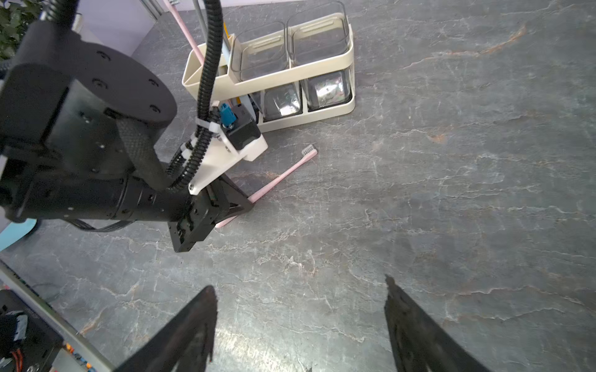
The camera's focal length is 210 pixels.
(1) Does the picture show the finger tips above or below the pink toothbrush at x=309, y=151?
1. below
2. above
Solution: 1
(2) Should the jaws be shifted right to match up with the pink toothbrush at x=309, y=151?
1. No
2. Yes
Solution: 2
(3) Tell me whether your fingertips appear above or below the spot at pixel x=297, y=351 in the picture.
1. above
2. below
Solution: 1
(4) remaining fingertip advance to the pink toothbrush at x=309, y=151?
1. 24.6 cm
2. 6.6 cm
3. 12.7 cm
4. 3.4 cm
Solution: 1
